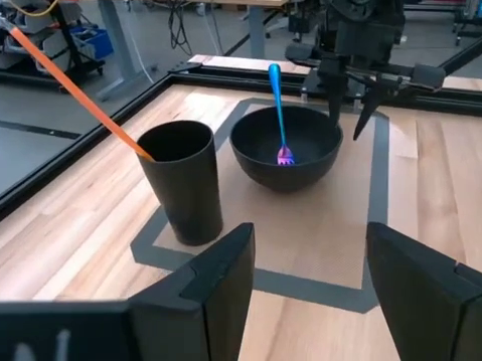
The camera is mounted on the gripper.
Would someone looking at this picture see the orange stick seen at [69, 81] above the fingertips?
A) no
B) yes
B) yes
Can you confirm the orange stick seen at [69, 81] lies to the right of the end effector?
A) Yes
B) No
B) No
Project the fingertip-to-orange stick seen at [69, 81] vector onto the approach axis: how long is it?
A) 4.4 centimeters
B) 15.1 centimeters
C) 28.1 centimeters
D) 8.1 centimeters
B) 15.1 centimeters
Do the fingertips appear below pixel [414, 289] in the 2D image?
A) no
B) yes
A) no
